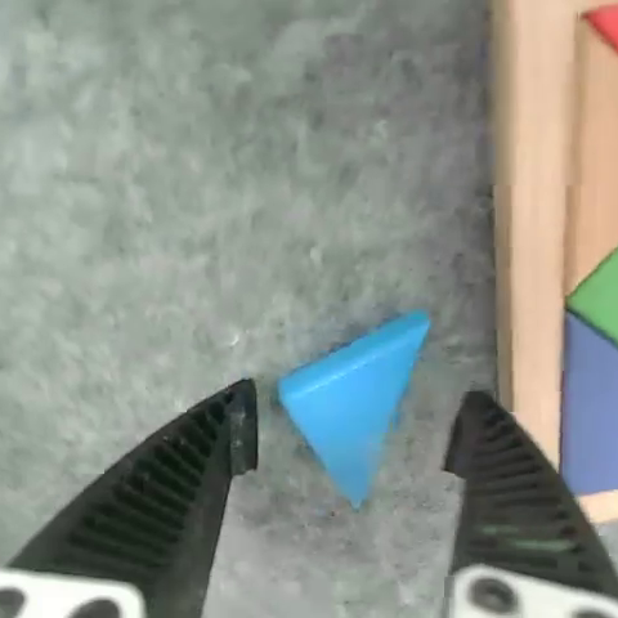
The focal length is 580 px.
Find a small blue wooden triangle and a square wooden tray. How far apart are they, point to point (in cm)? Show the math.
Small blue wooden triangle: at (350, 415), depth ~ 12.1 cm
Square wooden tray: at (528, 193), depth ~ 10.4 cm
Difference across the image ~ 5.2 cm
Depth difference = 12.1 - 10.4 = 1.7 cm
Total distance = sqrt(difference across the image**2 + depth difference**2) = sqrt(5.2**2 + 1.7**2) = 5.5 cm
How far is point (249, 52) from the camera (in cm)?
9.9
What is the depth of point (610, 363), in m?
0.118
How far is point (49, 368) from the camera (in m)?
0.122
